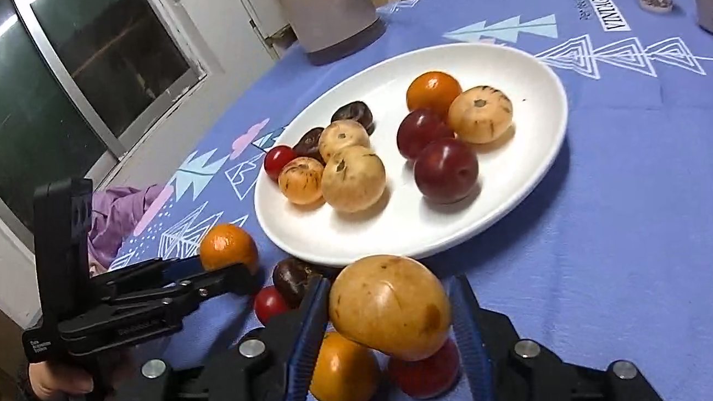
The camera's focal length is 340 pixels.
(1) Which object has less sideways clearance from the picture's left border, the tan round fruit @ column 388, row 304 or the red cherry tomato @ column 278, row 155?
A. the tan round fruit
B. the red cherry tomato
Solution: B. the red cherry tomato
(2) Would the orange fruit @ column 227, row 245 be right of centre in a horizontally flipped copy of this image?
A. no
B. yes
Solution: B. yes
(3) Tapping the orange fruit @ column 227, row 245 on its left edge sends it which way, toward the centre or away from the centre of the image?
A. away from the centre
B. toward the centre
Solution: B. toward the centre
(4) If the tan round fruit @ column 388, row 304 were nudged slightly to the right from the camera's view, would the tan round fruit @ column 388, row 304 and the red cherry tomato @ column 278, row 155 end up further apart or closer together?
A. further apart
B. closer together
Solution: A. further apart
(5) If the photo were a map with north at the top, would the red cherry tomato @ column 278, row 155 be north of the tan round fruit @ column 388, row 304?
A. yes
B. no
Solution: A. yes
